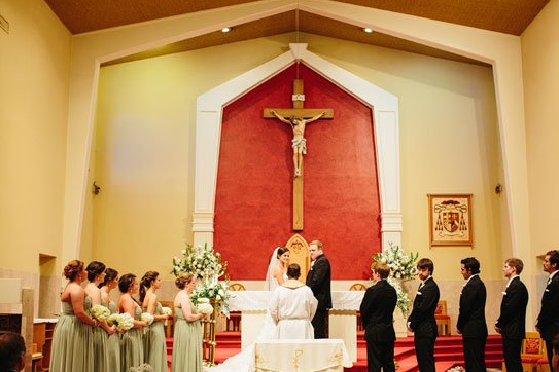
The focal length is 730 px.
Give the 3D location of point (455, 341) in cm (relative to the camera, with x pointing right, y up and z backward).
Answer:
(266, -235, -1092)

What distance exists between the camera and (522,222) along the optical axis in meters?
11.1

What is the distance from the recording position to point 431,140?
1305 centimetres

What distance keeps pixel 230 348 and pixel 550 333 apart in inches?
207

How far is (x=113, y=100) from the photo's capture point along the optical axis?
1316 centimetres

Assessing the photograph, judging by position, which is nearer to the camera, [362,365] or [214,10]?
[362,365]

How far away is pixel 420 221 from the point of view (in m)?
12.8

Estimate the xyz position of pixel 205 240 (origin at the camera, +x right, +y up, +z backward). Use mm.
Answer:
(-1272, -948, -12640)

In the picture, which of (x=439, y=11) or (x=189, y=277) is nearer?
(x=189, y=277)

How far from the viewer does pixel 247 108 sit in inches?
526

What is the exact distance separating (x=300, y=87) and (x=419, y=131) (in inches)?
89.8

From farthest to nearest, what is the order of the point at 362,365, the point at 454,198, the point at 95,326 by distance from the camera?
the point at 454,198, the point at 362,365, the point at 95,326

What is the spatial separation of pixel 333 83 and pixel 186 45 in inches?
106

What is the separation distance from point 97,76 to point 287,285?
589cm

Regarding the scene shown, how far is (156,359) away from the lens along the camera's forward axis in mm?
7460

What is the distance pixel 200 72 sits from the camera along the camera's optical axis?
43.8 feet

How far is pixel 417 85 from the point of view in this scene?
13238mm

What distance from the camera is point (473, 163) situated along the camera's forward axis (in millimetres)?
12934

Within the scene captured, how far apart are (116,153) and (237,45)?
293 centimetres

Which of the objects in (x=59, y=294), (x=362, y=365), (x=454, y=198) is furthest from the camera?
(x=454, y=198)

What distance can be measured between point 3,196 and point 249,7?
16.7ft

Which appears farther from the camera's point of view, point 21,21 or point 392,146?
point 392,146

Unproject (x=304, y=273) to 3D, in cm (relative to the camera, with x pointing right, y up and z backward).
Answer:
(42, -150, -1249)
